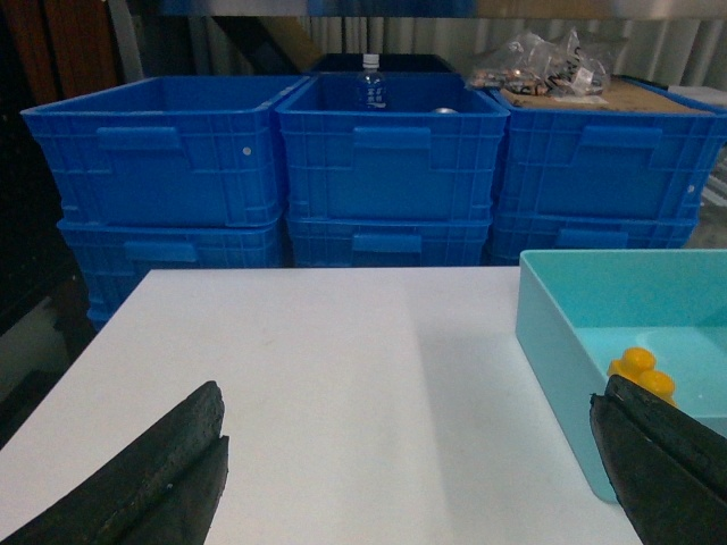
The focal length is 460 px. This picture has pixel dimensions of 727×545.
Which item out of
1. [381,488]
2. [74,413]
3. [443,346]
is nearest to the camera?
[381,488]

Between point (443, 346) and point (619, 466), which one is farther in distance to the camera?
point (443, 346)

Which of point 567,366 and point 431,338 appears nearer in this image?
point 567,366

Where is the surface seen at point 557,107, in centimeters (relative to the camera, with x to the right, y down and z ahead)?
(28.8, -28.3, 72.5)

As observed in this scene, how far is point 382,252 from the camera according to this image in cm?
69.2

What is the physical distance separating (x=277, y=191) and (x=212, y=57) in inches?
30.37

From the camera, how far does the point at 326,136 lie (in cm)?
61.3

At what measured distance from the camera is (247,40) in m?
1.312

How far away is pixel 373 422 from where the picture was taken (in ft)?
1.344

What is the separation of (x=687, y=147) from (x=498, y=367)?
44.8 cm

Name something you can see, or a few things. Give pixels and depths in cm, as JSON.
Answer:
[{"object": "blue box", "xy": [557, 342], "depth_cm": 39.6}]

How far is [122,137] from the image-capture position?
56.9cm

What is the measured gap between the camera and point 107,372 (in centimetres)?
46.7

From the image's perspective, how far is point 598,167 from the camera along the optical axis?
66.1 cm

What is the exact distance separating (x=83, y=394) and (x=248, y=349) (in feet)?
0.522

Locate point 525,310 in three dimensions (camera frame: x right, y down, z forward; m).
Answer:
(0.155, 0.026, 0.476)

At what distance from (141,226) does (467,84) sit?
0.577 m

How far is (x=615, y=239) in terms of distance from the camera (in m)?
0.697
